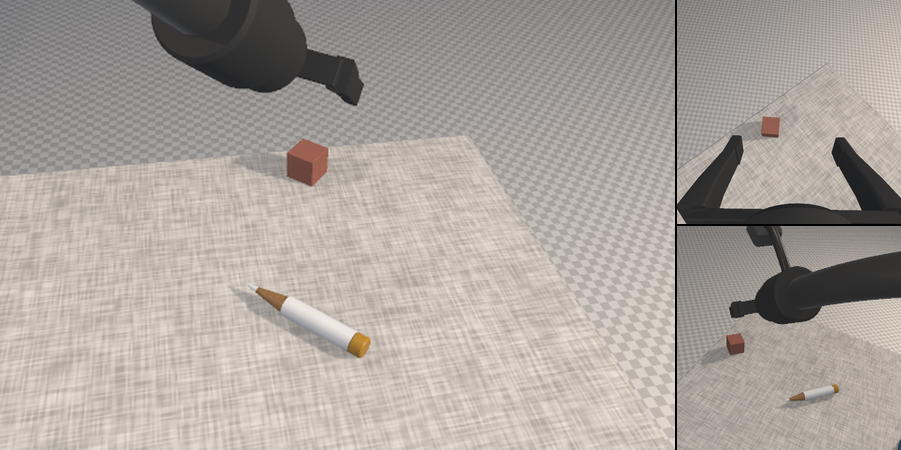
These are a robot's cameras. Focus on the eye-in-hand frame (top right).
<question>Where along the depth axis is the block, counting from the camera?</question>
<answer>25.9 cm, roughly.</answer>
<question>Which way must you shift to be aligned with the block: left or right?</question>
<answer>Left, as far as I can tell.</answer>
